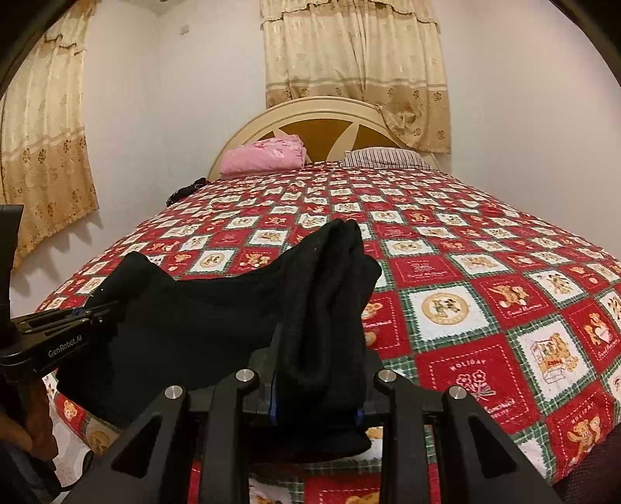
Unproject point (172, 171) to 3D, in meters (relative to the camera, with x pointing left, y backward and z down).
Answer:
(1.279, -1.770, -0.872)

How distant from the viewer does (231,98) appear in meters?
1.499

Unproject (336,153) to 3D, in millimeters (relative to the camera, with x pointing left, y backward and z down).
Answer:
(-172, -1654, -861)

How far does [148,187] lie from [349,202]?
185.3 centimetres

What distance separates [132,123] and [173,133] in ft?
1.398

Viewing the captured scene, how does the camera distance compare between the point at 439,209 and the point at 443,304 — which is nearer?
the point at 443,304

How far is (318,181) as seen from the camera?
103.4cm

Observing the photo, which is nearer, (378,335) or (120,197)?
(378,335)

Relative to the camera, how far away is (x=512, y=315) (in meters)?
0.182

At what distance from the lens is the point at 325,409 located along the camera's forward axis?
0.076 meters

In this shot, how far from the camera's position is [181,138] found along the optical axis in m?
1.635

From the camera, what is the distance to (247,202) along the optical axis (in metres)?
0.795

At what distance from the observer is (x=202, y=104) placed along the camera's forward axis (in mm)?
1505

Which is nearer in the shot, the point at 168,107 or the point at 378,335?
the point at 378,335

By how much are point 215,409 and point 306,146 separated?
185.8cm

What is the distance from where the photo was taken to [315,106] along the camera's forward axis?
1.496m

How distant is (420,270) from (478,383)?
7.30 inches

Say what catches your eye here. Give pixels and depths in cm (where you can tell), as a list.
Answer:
- thick folded cloth (330, 291)
- cream headboard (322, 113): 151.7 cm
